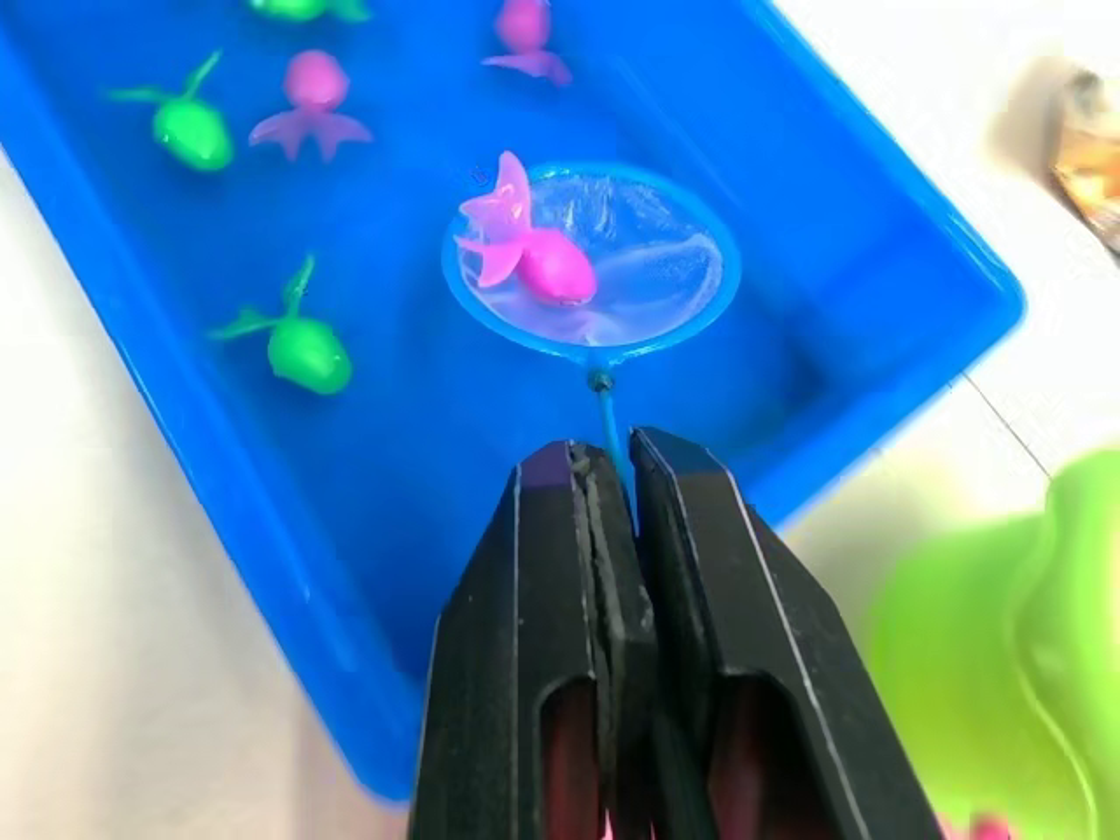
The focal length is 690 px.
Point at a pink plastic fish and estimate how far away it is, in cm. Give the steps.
Position in the image: (317, 86)
Endpoints: (289, 99), (366, 141)
Span in the image = sqrt((366 - 289)**2 + (141 - 99)**2) = 88 px
True span ~ 2.7 cm
Distance from the camera = focal length * true span / span in the image = 690 * 2.7 / 88 = 21.2 cm
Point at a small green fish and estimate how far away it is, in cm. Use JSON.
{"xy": [188, 126], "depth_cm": 19.1}
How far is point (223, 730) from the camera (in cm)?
16.9
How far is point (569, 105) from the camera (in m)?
0.257
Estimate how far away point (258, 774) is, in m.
0.167
